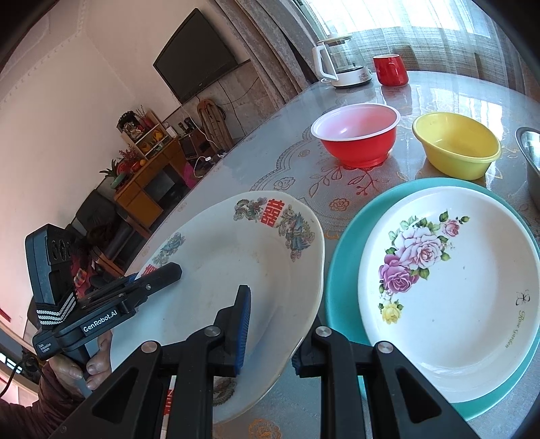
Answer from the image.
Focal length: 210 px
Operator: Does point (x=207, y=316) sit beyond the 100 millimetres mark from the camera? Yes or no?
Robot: Yes.
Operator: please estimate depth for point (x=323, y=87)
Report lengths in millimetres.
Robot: Roughly 557 millimetres.
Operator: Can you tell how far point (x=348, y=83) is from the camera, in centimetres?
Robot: Roughly 44.1 centimetres.
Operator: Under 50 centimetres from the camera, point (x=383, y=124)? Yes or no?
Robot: Yes.
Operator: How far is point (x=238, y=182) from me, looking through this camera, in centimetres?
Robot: Roughly 34.7 centimetres.
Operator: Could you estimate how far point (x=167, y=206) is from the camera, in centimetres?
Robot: Roughly 262.5 centimetres.
